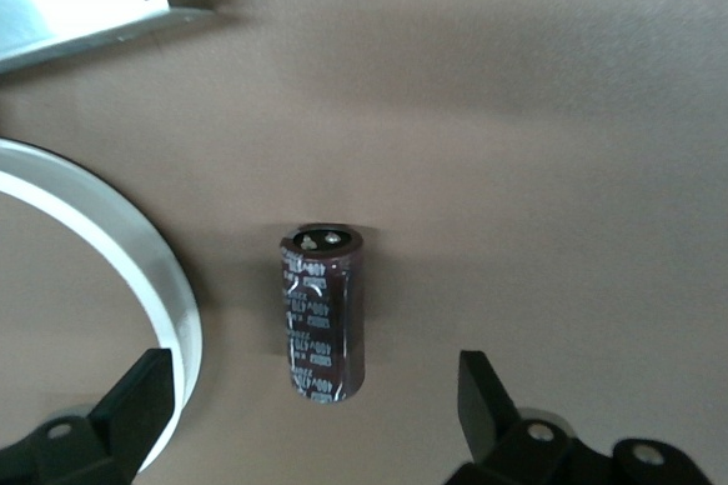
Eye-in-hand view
(1) Should I advise someone starting from the white curved bracket to search to the left in the image for the dark brown electrolytic capacitor?
Solution: no
(2) On a round trip from its current spot to the white curved bracket and back, does the gripper's return leg head left in the camera view?
Solution: no
